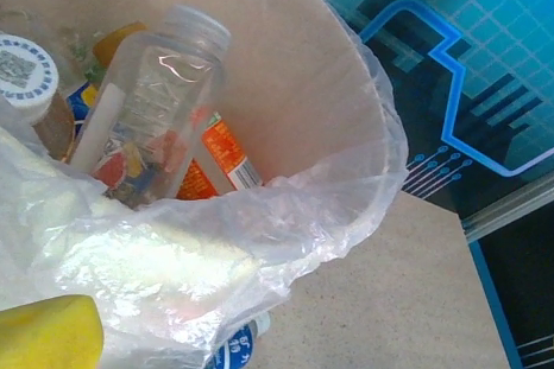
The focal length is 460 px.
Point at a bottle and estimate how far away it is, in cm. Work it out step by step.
Position in the image: (145, 123)
Endpoints: (104, 82), (203, 126)
Size in pixels = sqrt((203 - 104)**2 + (126 - 82)**2) = 108 px
Physical size ~ 5.2 cm
Distance from the camera = focal length * physical size / size in pixels = 460 * 5.2 / 108 = 22.1 cm
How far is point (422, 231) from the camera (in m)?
0.857
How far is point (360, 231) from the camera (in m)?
0.218
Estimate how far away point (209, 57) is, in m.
0.247
